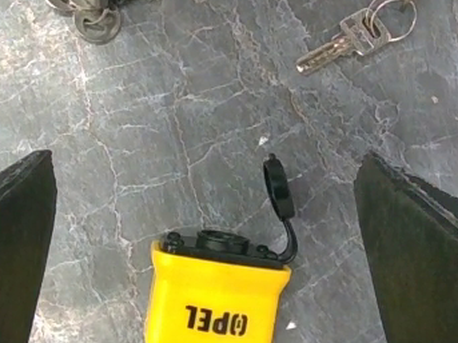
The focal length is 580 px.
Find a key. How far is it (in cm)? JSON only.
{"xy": [362, 38], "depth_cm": 24.1}
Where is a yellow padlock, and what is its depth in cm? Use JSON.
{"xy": [220, 280], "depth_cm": 19.6}
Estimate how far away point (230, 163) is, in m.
0.232
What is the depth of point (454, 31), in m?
0.249
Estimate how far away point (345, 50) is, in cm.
24.0
